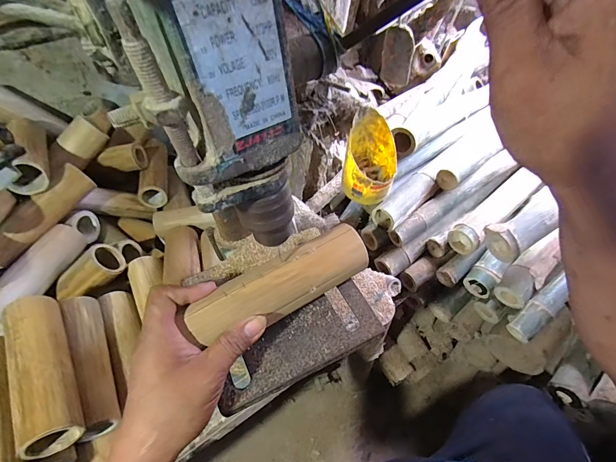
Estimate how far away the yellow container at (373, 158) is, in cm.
60.6
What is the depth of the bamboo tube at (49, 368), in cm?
38.7
